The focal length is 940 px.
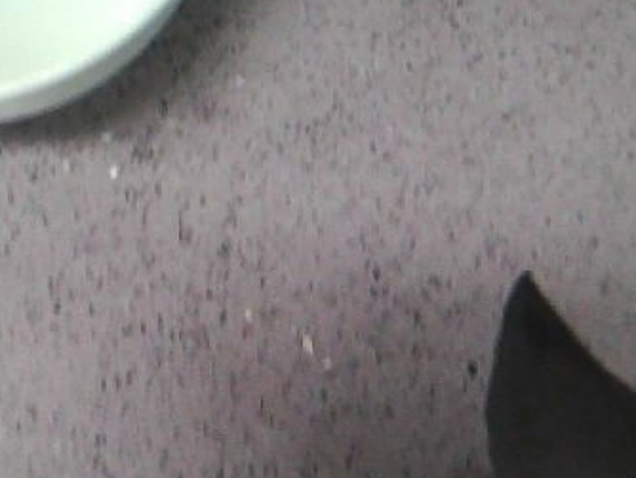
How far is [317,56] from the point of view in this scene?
277 mm

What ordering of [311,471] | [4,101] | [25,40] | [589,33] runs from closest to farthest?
1. [4,101]
2. [311,471]
3. [25,40]
4. [589,33]

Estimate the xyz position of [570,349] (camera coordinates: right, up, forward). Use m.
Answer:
(0.027, -0.012, 0.108)

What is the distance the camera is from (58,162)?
10.19 inches

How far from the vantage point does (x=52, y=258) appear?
0.823 feet

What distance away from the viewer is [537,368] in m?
0.104

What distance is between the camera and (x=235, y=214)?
0.854ft

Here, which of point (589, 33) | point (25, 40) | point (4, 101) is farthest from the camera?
point (589, 33)

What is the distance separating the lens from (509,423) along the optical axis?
0.113 metres

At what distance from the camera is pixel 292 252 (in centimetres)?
25.9

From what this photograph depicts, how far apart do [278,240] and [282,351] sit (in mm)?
30

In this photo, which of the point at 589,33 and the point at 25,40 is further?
the point at 589,33

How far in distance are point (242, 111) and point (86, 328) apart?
76 millimetres

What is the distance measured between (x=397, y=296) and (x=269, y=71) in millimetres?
75

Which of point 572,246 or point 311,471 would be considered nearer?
point 311,471

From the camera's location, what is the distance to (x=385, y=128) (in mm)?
273

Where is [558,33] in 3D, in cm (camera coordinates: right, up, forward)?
(7.2, 6.2, 28.7)

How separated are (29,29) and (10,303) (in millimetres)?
82

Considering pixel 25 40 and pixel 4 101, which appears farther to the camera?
pixel 25 40

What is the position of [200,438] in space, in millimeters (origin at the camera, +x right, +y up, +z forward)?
(-30, -50, 243)

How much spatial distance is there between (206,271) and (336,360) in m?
0.041

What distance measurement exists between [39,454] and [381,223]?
109mm

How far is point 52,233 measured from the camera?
0.253 metres
